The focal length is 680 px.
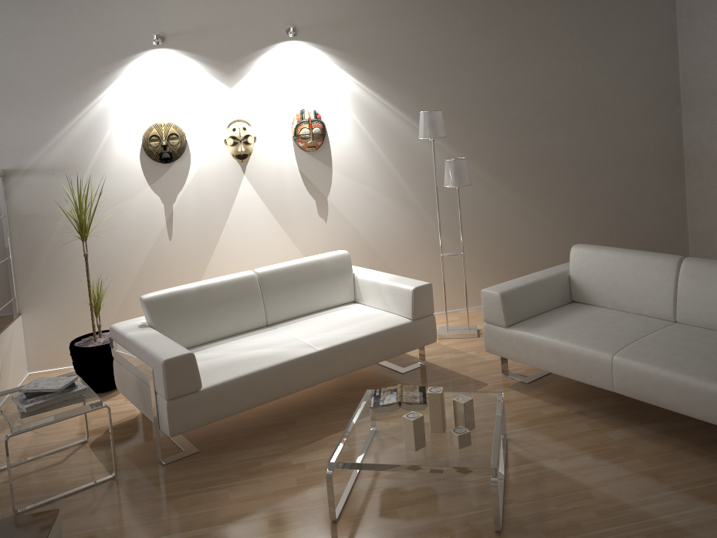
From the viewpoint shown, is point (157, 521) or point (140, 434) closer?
point (157, 521)

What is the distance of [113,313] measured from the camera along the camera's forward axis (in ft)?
17.0

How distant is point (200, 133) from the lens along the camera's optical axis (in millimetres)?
5020

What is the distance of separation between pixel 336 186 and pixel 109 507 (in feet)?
9.18

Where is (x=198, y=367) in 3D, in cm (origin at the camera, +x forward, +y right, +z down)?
(380, -86, 52)

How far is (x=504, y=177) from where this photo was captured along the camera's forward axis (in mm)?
5550

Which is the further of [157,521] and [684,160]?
[684,160]

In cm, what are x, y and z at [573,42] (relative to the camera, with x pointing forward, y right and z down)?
(543, 181, -188)

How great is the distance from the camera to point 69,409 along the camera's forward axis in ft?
11.1

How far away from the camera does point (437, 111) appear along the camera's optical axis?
472 cm

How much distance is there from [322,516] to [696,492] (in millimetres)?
1568

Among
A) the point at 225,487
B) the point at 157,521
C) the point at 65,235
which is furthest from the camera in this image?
the point at 65,235

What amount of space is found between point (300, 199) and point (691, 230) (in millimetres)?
3455

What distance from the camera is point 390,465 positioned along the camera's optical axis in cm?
293

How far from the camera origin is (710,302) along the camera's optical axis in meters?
3.63

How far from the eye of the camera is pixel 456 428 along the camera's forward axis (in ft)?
9.99

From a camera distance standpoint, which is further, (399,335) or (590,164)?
(590,164)

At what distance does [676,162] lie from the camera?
19.1 feet

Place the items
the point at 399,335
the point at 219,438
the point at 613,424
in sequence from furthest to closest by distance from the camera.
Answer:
the point at 399,335 > the point at 219,438 > the point at 613,424

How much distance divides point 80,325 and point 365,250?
7.20ft

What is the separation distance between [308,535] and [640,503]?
1363 mm

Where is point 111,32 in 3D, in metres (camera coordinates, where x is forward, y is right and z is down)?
(4.75, -1.81, -1.71)

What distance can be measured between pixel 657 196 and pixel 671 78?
40.8 inches
